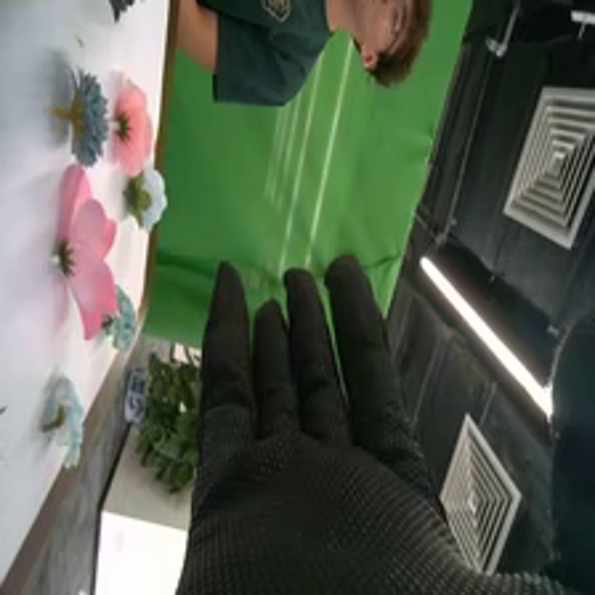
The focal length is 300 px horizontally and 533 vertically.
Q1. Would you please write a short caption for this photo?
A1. A black hand reaches out beside a table of colourful flowers.

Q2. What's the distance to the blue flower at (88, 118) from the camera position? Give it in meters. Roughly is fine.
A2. 0.2 m.

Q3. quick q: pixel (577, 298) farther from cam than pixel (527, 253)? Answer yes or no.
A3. No.

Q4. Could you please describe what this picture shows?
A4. A sideways view shows a black gloved or robotic hand near a white table scattered with artificial-looking flowers, with a person in a dark shirt in front of a green backdrop.

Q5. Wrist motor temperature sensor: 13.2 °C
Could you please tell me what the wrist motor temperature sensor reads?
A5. 13.2 °C

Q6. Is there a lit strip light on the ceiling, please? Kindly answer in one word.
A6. Yes

